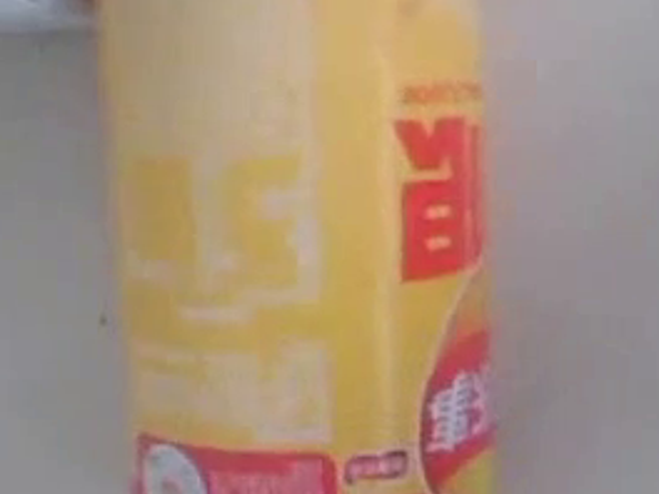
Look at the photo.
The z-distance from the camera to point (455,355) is 19.5 cm.
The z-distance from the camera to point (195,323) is 18.9 cm.
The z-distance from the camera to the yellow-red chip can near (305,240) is 18.3 cm.
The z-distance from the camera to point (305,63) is 18.0 cm.
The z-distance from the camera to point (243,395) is 18.8 cm.
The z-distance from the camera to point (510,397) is 25.1 cm.
